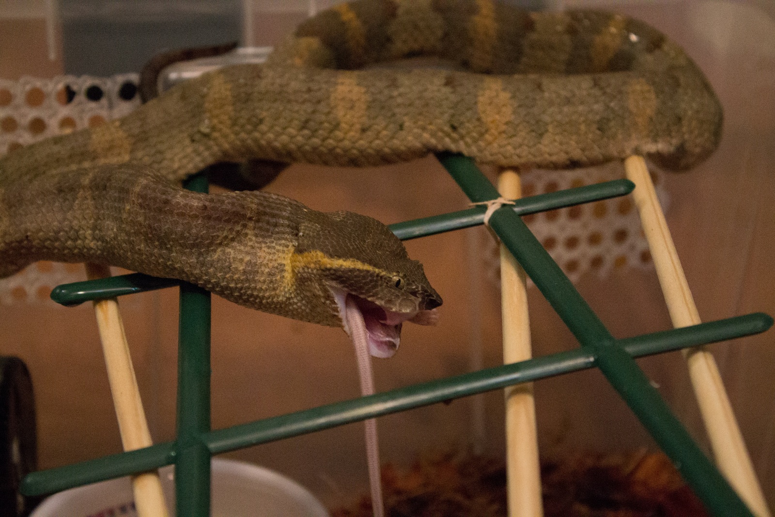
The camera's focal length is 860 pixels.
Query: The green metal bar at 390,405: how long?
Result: 24.0 cm
